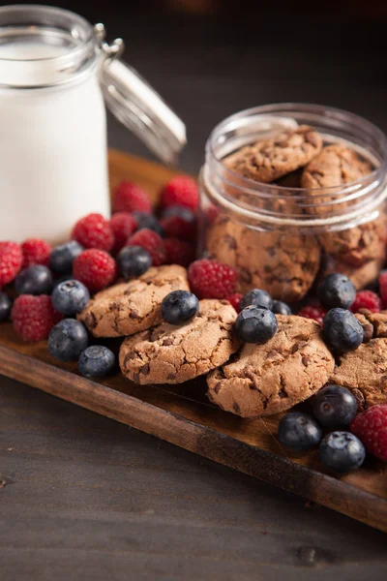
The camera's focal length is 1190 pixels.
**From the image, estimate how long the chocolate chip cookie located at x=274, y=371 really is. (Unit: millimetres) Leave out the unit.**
48

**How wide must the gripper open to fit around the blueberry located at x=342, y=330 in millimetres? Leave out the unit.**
18

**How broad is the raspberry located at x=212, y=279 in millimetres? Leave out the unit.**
20

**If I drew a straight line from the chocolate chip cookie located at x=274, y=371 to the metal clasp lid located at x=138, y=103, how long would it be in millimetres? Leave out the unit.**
185

